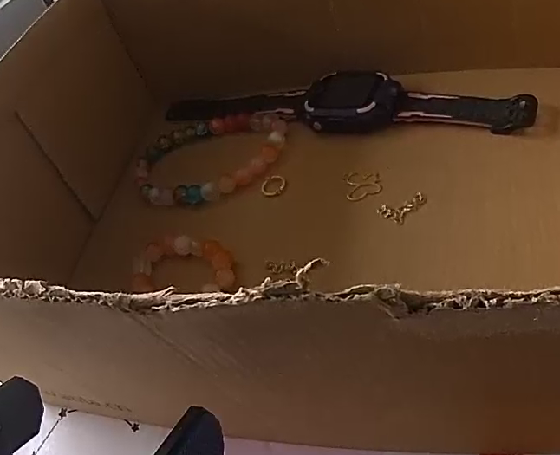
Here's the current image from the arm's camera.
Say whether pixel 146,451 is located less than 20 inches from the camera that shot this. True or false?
true
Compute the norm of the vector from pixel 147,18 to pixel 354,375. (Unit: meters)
0.270 meters
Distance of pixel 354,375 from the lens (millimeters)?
107 millimeters
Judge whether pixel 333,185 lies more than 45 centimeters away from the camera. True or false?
false
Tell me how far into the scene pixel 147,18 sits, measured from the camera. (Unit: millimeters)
303 millimeters
